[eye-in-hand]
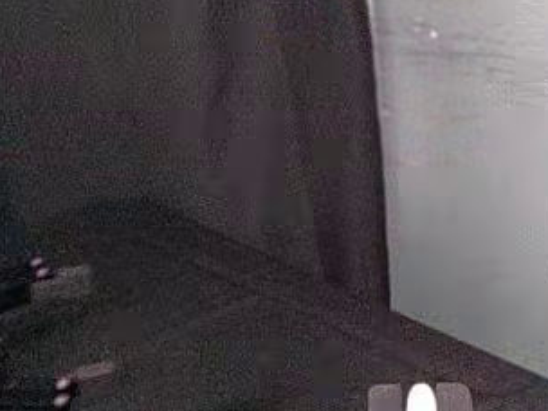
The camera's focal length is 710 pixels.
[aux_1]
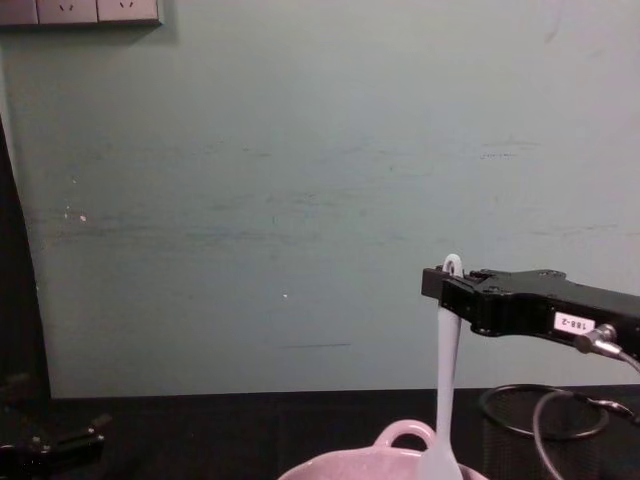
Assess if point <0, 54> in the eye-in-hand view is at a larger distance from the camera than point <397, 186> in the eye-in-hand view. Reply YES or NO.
NO
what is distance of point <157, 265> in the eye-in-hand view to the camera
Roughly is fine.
75 centimeters
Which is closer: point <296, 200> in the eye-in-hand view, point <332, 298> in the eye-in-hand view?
point <332, 298> in the eye-in-hand view
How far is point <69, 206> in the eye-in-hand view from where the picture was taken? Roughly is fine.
92 centimeters
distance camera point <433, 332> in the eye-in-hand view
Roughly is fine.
56 centimeters
